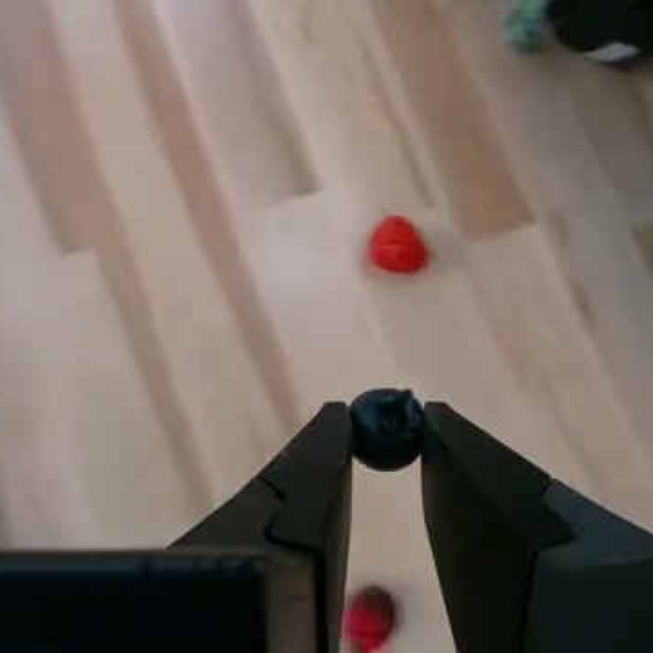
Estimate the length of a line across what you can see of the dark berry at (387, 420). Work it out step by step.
Actual size ≈ 1.4 cm
Opposite edges: (387, 389), (387, 470)
Size in the image = 470 - 389 = 81 px
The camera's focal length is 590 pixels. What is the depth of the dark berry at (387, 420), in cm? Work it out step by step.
Distance from the camera = focal length * actual size / size in the image = 590 * 1.4 / 81 = 10.2 cm
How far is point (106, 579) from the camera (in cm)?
3.5
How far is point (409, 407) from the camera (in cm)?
10.5
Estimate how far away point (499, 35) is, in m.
0.296
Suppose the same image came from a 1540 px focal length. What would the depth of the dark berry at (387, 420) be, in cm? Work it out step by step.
Distance from the camera = focal length * actual size / size in the image = 1540 * 1.4 / 81 = 26.6 cm
